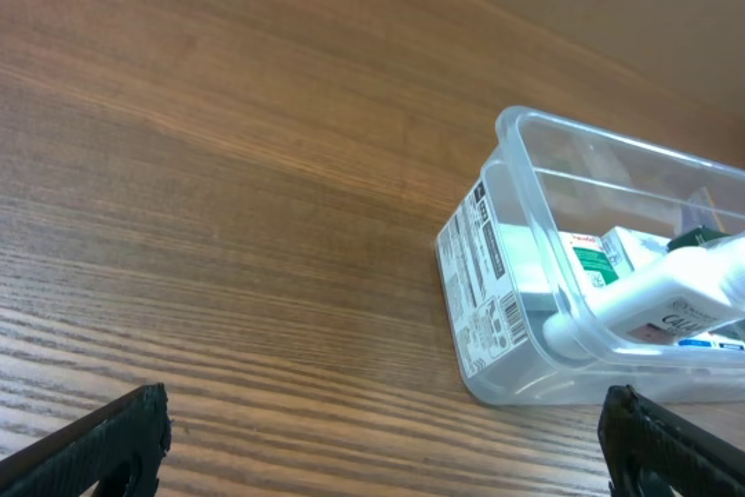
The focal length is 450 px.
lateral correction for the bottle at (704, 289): right
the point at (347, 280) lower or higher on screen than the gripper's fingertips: higher
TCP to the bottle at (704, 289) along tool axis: 9.4 centimetres
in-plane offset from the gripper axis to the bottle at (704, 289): right by 13.7 centimetres, down by 2.7 centimetres
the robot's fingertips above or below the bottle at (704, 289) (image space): below
